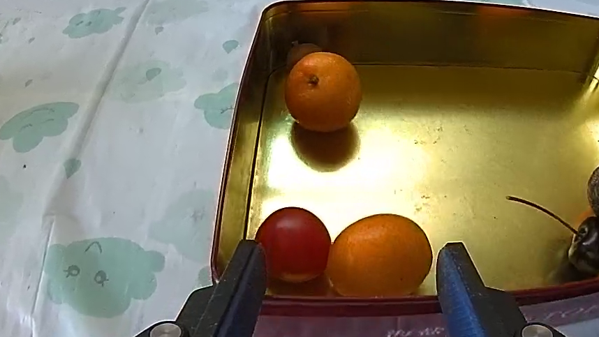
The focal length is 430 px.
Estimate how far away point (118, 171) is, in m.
0.21
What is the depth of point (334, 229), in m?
0.20
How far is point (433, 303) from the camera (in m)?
0.13
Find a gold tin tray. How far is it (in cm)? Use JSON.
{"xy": [486, 128], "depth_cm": 24.2}
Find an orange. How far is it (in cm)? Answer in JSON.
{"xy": [323, 91], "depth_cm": 21.8}
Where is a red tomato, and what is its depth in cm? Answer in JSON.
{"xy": [293, 244], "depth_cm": 16.2}
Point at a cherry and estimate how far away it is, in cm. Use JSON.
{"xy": [593, 244], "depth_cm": 16.7}
